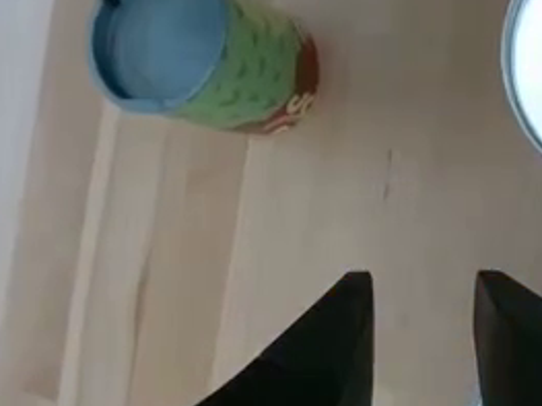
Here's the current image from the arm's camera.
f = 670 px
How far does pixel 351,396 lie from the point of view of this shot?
Pixel 351,396 sits about 7.2 centimeters away.
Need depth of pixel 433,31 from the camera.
Approximately 29.4 centimeters.
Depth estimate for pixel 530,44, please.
Roughly 13.9 centimeters from the viewpoint.
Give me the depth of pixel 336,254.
Its depth is about 31.2 centimeters.
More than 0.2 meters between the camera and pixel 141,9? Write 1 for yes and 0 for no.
1
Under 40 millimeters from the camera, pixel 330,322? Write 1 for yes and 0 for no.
0
